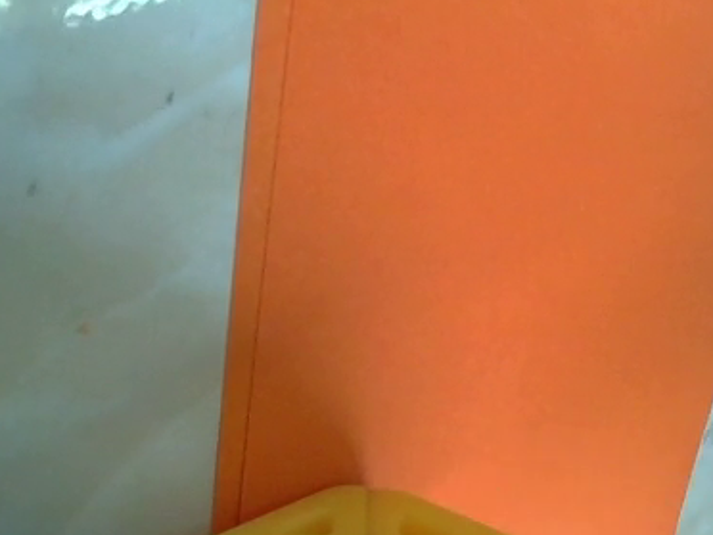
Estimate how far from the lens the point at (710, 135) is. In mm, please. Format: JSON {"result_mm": 118}
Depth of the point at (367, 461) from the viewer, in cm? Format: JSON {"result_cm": 9.2}
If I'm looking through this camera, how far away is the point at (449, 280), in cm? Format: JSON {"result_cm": 9.2}
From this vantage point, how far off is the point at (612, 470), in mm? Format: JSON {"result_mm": 130}
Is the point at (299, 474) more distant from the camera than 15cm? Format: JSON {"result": false}
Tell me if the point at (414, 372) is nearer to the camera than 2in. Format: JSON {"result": false}
